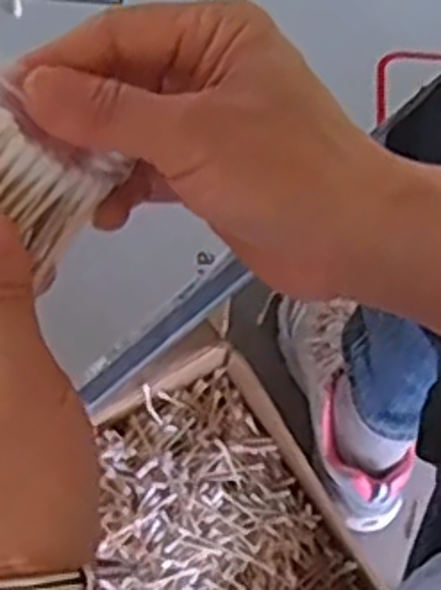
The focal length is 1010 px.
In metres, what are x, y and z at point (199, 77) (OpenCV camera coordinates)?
(-0.007, -0.067, 0.312)

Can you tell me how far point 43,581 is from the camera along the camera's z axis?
11.23 inches

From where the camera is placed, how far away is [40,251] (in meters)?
0.33

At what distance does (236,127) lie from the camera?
29.2cm

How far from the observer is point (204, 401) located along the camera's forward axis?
962 mm

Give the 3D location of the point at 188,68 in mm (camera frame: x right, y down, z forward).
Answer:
(-10, -70, 315)

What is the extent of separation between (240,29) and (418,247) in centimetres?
8.5

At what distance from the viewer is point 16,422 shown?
283 millimetres

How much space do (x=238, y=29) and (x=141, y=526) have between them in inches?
25.80

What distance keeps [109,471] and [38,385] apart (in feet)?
2.08

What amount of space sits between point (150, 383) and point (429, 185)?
668 millimetres

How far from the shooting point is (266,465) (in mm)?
940

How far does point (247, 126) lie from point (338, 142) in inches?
1.07

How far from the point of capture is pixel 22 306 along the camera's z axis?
294 millimetres

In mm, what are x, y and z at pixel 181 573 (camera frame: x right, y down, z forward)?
(-35, 247, 884)

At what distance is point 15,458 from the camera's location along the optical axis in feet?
0.93

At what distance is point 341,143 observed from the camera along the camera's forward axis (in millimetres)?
297
